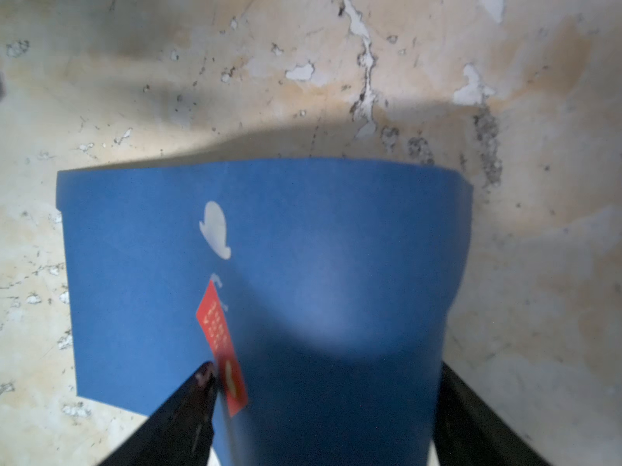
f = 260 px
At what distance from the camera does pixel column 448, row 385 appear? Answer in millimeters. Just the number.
81

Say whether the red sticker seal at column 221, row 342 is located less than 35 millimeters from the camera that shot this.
Nope.

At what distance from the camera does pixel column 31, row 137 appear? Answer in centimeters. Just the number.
12.0

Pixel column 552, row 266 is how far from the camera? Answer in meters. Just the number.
0.078

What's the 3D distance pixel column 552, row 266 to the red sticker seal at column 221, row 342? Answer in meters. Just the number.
0.102

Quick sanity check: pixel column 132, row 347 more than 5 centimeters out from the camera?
Yep.

